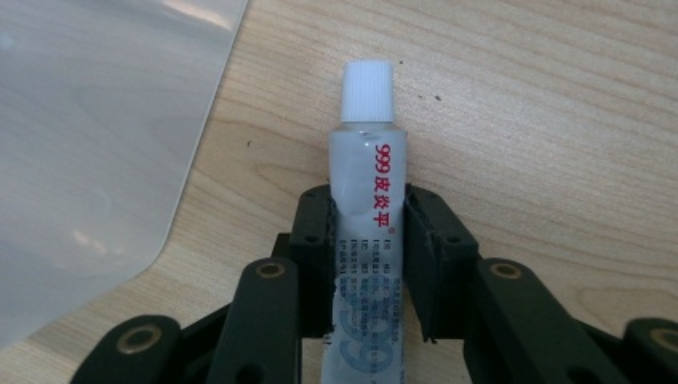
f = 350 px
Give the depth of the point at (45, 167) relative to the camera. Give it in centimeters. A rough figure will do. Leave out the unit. 12
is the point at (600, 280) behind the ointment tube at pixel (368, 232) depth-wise yes
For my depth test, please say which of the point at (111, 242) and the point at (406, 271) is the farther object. point at (111, 242)
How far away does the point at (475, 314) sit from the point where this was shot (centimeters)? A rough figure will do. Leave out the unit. 7
